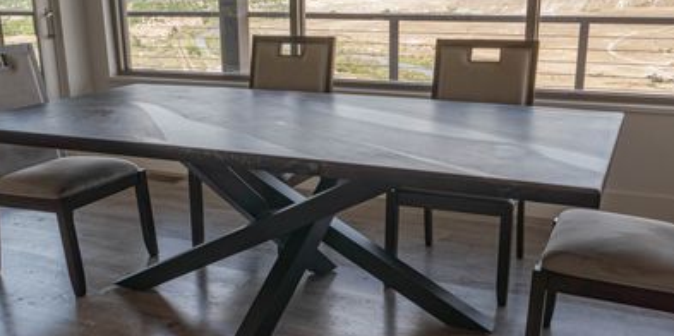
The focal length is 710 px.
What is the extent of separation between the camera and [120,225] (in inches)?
138

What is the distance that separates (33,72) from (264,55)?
3.35 feet

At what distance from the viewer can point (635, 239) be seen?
6.40ft

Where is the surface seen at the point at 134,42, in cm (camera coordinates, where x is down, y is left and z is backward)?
(-82, 131, -461)

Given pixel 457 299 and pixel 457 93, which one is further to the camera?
pixel 457 93

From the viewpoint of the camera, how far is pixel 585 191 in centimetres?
158

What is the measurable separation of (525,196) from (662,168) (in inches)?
80.5

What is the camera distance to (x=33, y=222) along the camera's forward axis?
3566 millimetres

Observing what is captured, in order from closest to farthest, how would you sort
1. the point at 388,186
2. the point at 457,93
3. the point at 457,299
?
the point at 388,186
the point at 457,299
the point at 457,93

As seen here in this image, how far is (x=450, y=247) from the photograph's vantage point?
3.18m

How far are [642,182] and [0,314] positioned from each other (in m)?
2.84

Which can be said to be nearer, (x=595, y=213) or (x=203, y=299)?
(x=595, y=213)

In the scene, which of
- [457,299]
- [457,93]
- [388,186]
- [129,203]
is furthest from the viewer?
[129,203]

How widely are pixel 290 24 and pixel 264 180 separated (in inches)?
69.5

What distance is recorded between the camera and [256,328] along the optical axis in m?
2.27

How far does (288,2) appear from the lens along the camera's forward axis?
4.07m

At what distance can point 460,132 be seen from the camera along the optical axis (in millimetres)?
2165

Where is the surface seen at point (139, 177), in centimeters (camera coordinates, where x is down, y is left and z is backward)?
(4, 82, -294)

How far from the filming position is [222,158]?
1.99 m

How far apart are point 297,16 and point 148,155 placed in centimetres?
216

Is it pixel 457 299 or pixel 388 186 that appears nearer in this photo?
pixel 388 186

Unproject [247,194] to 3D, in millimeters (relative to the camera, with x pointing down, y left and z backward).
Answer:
(96, 320, -2527)

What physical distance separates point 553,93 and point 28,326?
2.58 meters
